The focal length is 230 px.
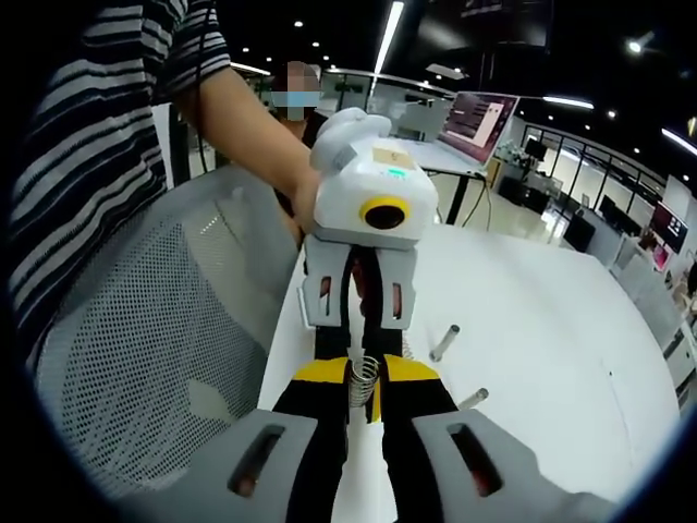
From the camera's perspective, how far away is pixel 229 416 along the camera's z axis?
173mm

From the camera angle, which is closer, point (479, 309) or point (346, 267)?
point (346, 267)

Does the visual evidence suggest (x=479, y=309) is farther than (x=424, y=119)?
No

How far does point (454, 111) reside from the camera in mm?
656

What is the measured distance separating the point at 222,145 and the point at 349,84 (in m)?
5.62

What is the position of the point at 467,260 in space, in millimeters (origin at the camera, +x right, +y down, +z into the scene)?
(230, 3, 441)

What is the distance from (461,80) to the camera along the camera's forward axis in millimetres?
3772

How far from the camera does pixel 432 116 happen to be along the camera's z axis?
4416 millimetres

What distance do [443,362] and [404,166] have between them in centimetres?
23.0

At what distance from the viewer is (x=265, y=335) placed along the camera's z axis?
0.896ft

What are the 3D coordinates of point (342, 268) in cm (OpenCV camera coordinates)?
(-1.0, 0.6, 15.6)

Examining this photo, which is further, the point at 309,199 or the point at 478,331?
the point at 478,331

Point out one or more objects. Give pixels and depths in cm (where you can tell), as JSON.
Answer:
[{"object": "spring", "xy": [366, 379], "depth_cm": 11.3}, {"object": "mesh chair", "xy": [164, 327]}]

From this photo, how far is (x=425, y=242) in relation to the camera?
47.6 cm

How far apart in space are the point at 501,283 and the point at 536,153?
4.94 meters

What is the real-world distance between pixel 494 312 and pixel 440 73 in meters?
5.75

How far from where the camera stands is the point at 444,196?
3.04 metres

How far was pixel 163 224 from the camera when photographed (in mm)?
161
